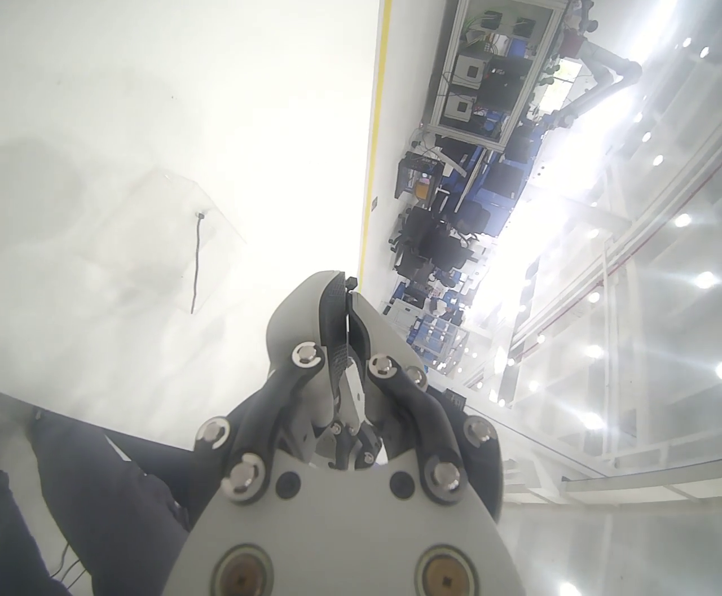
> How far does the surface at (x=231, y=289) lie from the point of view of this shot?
~36.4 centimeters.
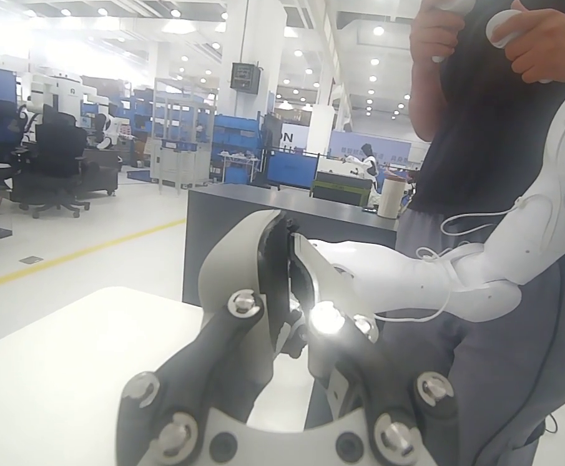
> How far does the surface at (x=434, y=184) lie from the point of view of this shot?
~54.5 centimeters.
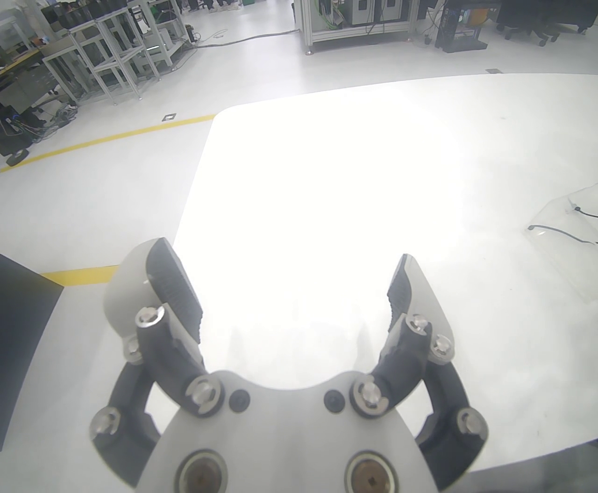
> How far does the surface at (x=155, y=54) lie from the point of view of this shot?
~284.2 centimeters.
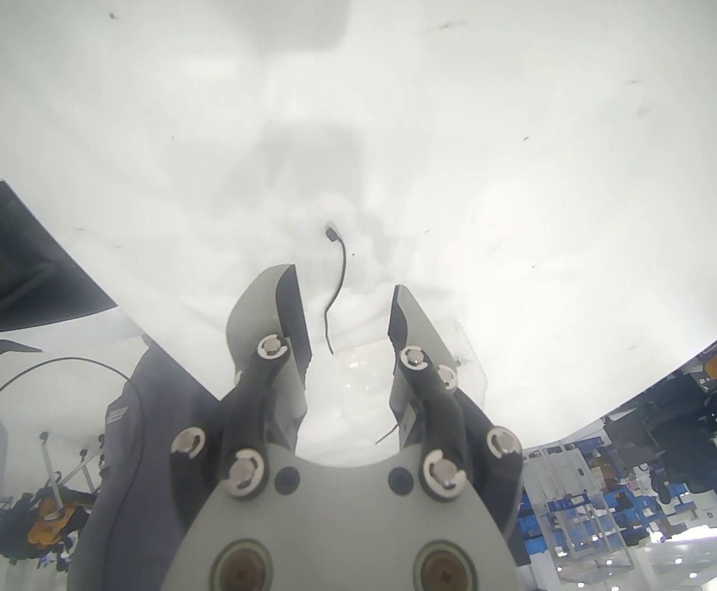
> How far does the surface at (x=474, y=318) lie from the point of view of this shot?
~18.8 centimeters.
